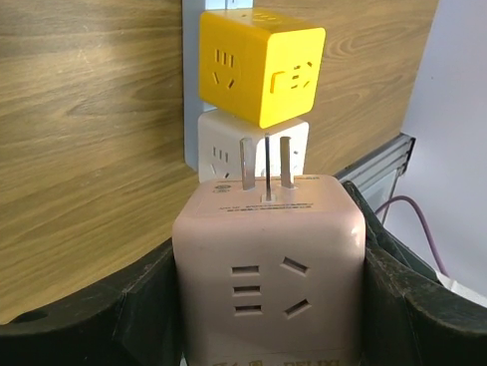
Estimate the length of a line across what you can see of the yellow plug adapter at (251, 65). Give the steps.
Actual span ≈ 8.0 cm
Endpoints: (199, 56), (317, 78)
Apparent span = sqrt((317 - 199)^2 + (78 - 56)^2) = 120 px
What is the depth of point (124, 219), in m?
0.31
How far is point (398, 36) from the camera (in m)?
0.55
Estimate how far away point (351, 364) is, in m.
0.12
